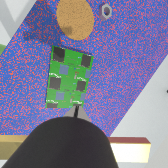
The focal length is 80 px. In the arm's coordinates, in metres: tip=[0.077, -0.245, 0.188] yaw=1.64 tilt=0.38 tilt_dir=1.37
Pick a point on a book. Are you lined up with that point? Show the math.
Book: at (67, 78)
Going straight down, the gripper lands at: (65, 84)
Offset right in the picture ≈ 0.009 m
Offset up in the picture ≈ 0.017 m
Picture right, in the arm's axes = (cos(yaw), sin(yaw)) = (cos(1.64), sin(1.64)) = (-0.069, 0.998)
Picture up, in the arm's axes = (-sin(yaw), cos(yaw)) = (-0.998, -0.069)
Move = offset right × picture right + offset up × picture up = 0.009 × (-0.069, 0.998) + 0.017 × (-0.998, -0.069) = (-0.018, 0.008) m
New position = tip + move = (0.077, -0.245) + (-0.018, 0.008) = (0.059, -0.237) m
Distance to move = √((-0.018)² + 0.008²) = 0.01970 m
Lined up (within 0.02 m)? 0.01970 < 0.02, so yes
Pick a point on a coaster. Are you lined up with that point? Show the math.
Coaster: at (75, 18)
Going straight down, the gripper lands at: (65, 84)
Offset right in the picture ≈ 0.038 m
Offset up in the picture ≈ 0.176 m
Picture right, in the arm's axes = (cos(yaw), sin(yaw)) = (cos(1.64), sin(1.64)) = (-0.069, 0.998)
Picture up, in the arm's axes = (-sin(yaw), cos(yaw)) = (-0.998, -0.069)
Move = offset right × picture right + offset up × picture up = 0.038 × (-0.069, 0.998) + 0.176 × (-0.998, -0.069) = (-0.178, 0.026) m
New position = tip + move = (0.077, -0.245) + (-0.178, 0.026) = (-0.101, -0.219) m
Distance to move = √((-0.178)² + 0.026²) = 0.180 m
Lined up (within 0.02 m)? 0.180 ≥ 0.02, so no
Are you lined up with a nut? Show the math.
Nut: at (107, 11)
Going straight down, the gripper lands at: (65, 84)
Offset right in the picture ≈ 0.134 m
Offset up in the picture ≈ 0.208 m
Picture right, in the arm's axes = (cos(yaw), sin(yaw)) = (cos(1.64), sin(1.64)) = (-0.069, 0.998)
Picture up, in the arm's axes = (-sin(yaw), cos(yaw)) = (-0.998, -0.069)
Move = offset right × picture right + offset up × picture up = 0.134 × (-0.069, 0.998) + 0.208 × (-0.998, -0.069) = (-0.217, 0.119) m
New position = tip + move = (0.077, -0.245) + (-0.217, 0.119) = (-0.140, -0.126) m
Distance to move = √((-0.217)² + 0.119²) = 0.247 m
Lined up (within 0.02 m)? 0.247 ≥ 0.02, so no
